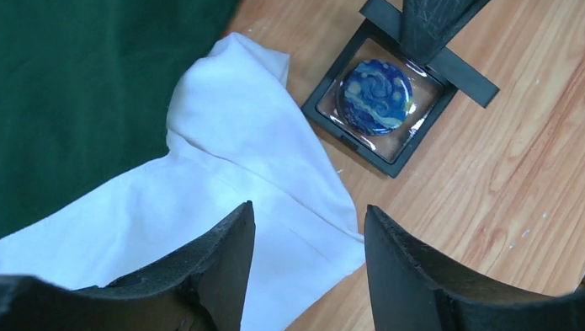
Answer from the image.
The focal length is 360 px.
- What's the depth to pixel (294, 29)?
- 0.233 meters
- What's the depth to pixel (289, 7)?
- 0.235 meters
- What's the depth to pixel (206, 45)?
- 0.214 meters
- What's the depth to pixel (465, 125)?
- 0.221 meters
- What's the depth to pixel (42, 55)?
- 0.229 meters
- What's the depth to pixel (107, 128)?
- 0.187 meters
